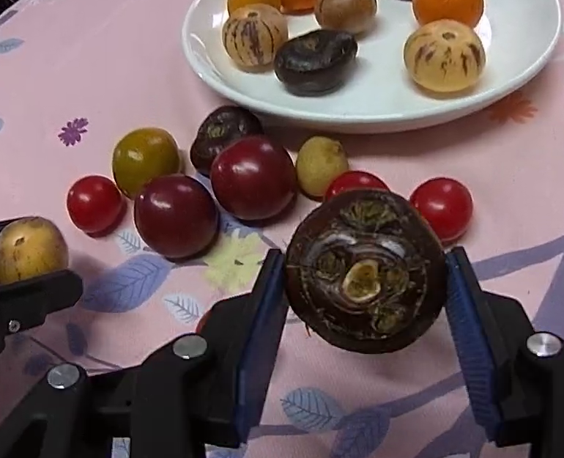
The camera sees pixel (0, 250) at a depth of one hundred seventy-one millimetres.
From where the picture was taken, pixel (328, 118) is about two hundred one millimetres away.
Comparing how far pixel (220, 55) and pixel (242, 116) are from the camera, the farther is pixel (220, 55).
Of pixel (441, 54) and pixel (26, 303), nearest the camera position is pixel (26, 303).
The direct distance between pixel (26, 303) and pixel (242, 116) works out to one hundred forty-six millimetres.
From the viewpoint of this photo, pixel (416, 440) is one hundred fifty-three millimetres away.
